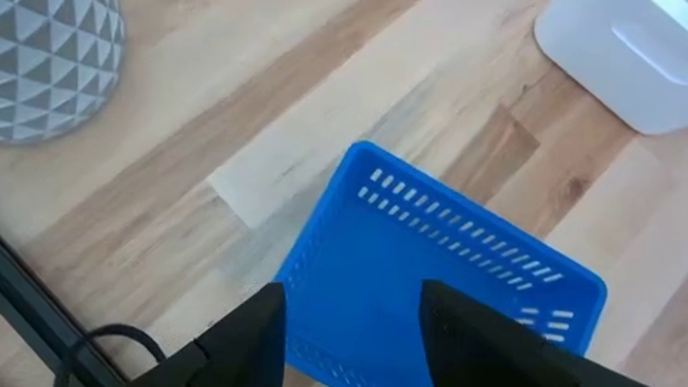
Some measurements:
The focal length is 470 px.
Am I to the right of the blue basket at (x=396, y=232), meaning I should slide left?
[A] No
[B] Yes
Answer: [A]
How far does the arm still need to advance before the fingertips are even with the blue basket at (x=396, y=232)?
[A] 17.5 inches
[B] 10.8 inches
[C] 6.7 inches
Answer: [C]
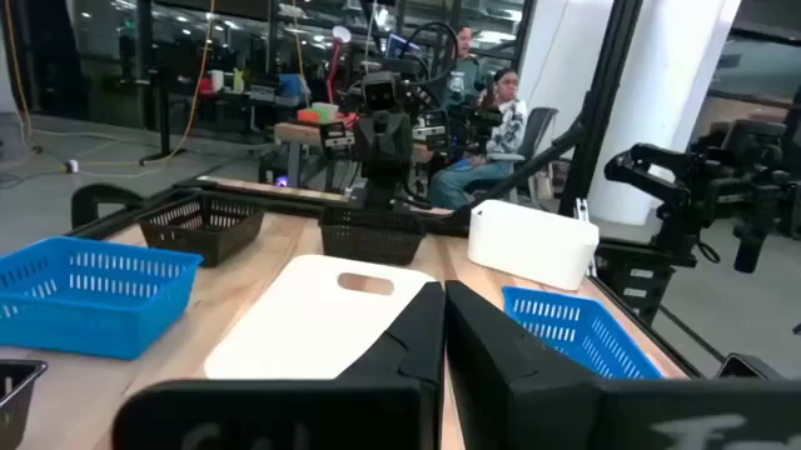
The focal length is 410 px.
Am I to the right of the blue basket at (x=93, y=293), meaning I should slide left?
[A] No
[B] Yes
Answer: [B]
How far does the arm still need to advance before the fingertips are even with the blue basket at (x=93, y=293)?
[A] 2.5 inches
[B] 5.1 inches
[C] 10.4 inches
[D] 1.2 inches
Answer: [C]
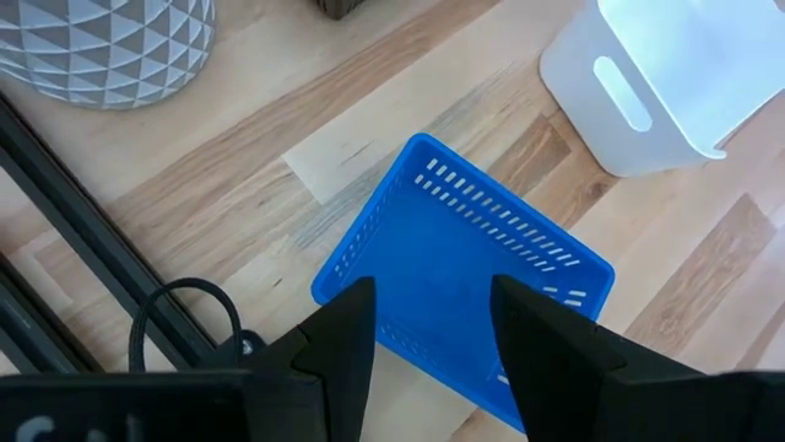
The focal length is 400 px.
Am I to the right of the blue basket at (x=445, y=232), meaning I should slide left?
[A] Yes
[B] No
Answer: [B]
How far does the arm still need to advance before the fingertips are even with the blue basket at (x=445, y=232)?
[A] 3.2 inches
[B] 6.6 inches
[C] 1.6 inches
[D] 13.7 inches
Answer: [B]
